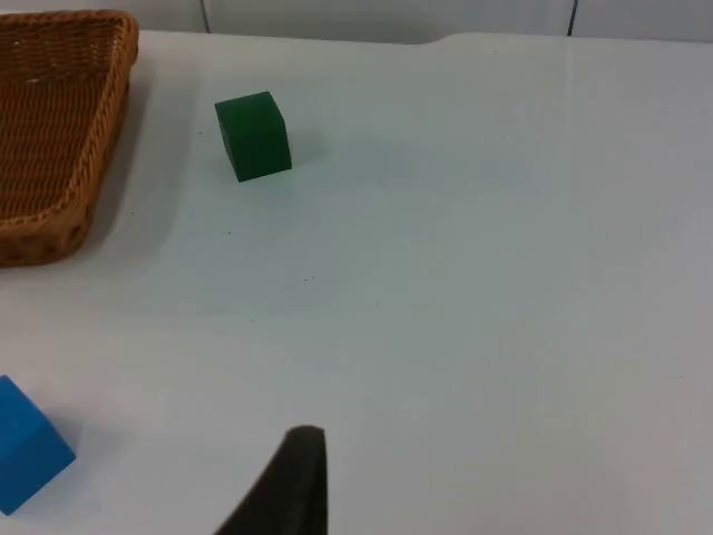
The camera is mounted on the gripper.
Q: To get the green cube seen at (x=251, y=122) to the blue cube seen at (x=36, y=454), which way does it have to go in the frame: down or up?
A: Down
Q: For a robot that picked up the green cube seen at (x=251, y=122), which way would it carry it to reach the basket seen at (x=68, y=60), left or right in the frame?
A: Left
Q: Based on the image, is the green cube seen at (x=251, y=122) less than 70 mm across?
A: Yep
Q: which direction does the blue cube seen at (x=36, y=454) need to be dragged to reach the green cube seen at (x=251, y=122), right or left?
A: Right
Q: In the frame, which way do you look from the basket seen at (x=68, y=60) to find the blue cube seen at (x=36, y=454): down or up?
A: Down
Q: If the blue cube seen at (x=36, y=454) stays put, does the basket seen at (x=68, y=60) need a nudge closer to the camera or farther from the camera to meet it?
A: Closer
